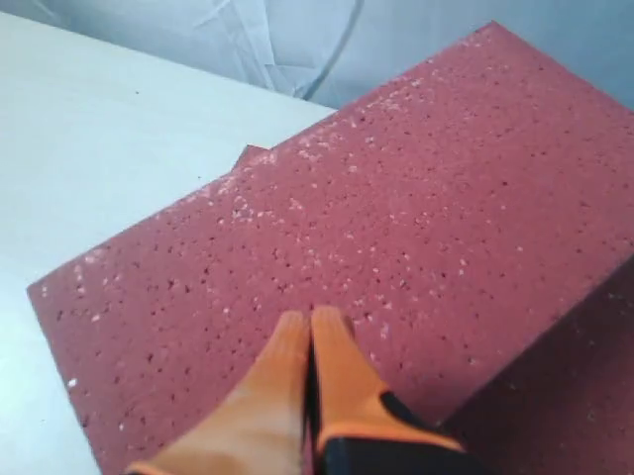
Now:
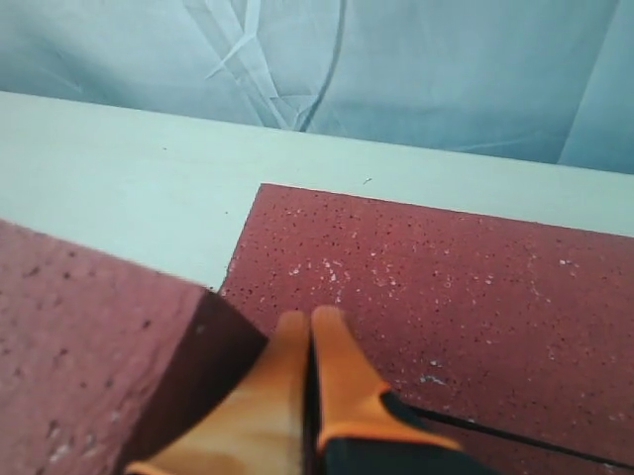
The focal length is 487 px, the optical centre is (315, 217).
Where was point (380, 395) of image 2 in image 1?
on the gripper
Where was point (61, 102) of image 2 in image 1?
[22, 24]
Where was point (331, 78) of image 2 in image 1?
[340, 51]
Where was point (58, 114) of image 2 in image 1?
[15, 36]
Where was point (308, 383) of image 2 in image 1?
on the gripper
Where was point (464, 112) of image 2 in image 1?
hidden
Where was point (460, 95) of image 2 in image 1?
hidden
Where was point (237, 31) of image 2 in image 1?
out of view
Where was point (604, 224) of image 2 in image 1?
out of view
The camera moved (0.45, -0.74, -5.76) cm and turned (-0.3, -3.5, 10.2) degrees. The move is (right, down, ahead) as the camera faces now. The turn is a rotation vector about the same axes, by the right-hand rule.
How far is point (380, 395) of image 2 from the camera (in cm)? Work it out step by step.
In image 1: it moves with the camera, so can't triangulate
Depth by eye ≈ 8.0 cm
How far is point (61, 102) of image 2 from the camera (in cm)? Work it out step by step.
In image 1: (22, 24)
Lens distortion: small
With the camera's turn undone = (22, 24) rotated by (0.3, 3.5, -10.2) degrees = (32, 79)
Parallax in x = 32 - 61 = -29 px
Pixels from centre = 32 - 315 = -283 px
Depth = (focal length × move right - pixels from centre × move ahead) / parallax = (487 × 0.45 - (-283) × (-5.76)) / (-29) = (219.15 - 1630.08) / (-29) = -1410.93 / (-29) = 48.7 cm
